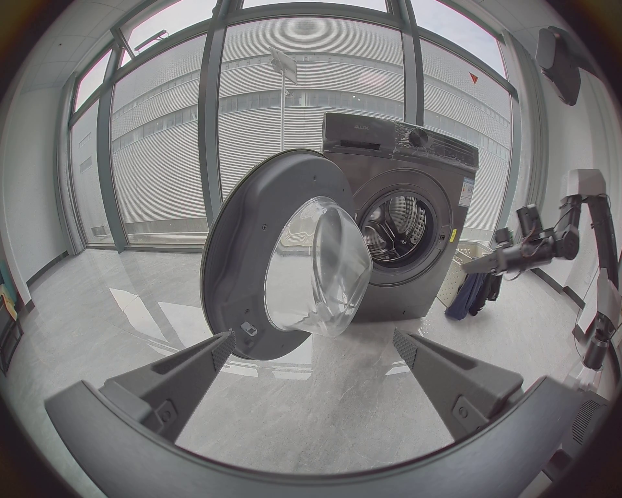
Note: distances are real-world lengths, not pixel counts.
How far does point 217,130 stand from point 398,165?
1.294 meters

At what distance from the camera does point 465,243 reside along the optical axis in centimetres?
87.4

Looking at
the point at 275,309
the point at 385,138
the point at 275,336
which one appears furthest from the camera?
the point at 385,138

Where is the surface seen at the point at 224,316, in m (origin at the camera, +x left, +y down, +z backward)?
(0.113, 0.090, -0.200)

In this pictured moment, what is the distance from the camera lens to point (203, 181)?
1044 mm

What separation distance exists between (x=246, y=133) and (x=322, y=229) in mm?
1225

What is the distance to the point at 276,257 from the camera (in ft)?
0.803

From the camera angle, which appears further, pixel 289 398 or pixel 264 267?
pixel 289 398

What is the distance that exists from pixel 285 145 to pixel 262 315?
1.192 meters

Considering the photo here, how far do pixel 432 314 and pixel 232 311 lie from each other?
102.1 centimetres

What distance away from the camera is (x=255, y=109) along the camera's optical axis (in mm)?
964

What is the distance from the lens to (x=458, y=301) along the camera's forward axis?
27.01 inches

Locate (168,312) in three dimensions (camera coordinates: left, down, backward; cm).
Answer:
(79.7, 35.5, -73.5)

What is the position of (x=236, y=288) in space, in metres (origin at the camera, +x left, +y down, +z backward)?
(0.094, 0.050, -0.200)

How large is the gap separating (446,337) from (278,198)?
38.34 inches

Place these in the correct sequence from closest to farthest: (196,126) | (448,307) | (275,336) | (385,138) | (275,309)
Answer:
(275,309) → (275,336) → (385,138) → (448,307) → (196,126)

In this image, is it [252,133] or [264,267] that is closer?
[264,267]

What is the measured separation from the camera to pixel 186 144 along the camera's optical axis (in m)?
1.024

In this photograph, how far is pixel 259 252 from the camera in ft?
0.706

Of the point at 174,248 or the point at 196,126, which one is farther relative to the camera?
the point at 174,248

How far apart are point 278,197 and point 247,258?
0.088 m

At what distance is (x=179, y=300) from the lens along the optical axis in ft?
2.725

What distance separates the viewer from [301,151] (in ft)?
0.829
